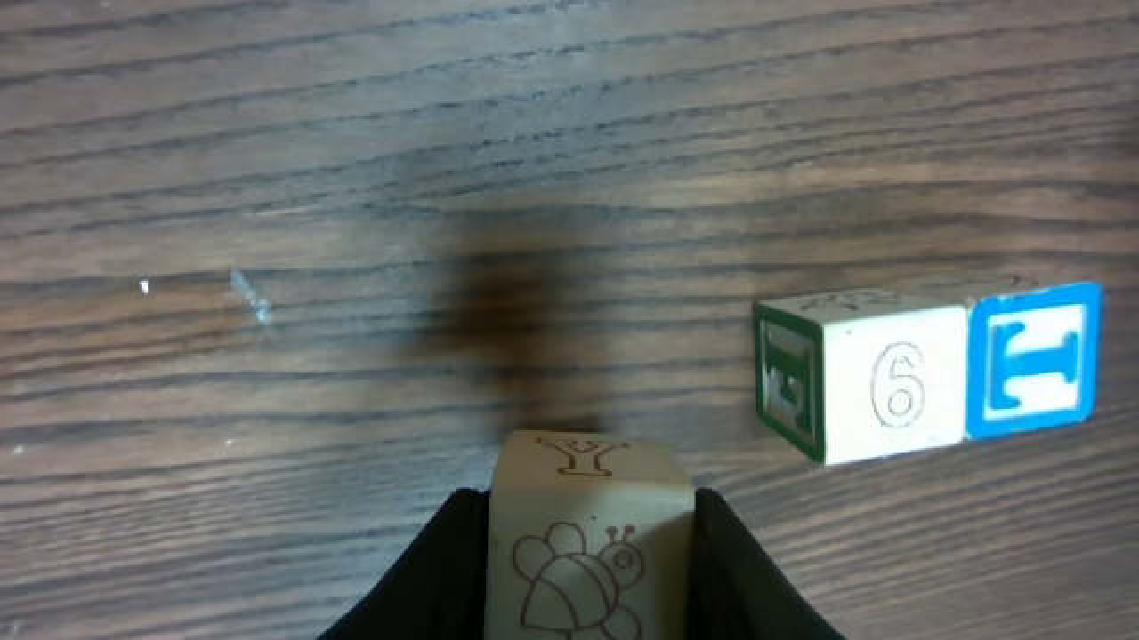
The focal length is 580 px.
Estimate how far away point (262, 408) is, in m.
0.126
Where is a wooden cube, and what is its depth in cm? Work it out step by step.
Pixel: (591, 491)
Endpoints: (490, 534), (689, 542)
Span in the image = √((689 - 490)² + (542 - 534)²) = 199 px
Physical span ≈ 2.9 cm
Depth = focal length · physical span / span in the image = 580 · 2.9 / 199 = 8.5 cm
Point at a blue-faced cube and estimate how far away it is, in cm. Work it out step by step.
Pixel: (1034, 317)
Endpoints: (996, 274), (996, 436)
Span in the image = 436 - 274 = 162 px
Physical span ≈ 3.4 cm
Depth = focal length · physical span / span in the image = 580 · 3.4 / 162 = 12.2 cm
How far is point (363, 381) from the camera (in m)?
0.128
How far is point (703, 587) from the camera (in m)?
0.082
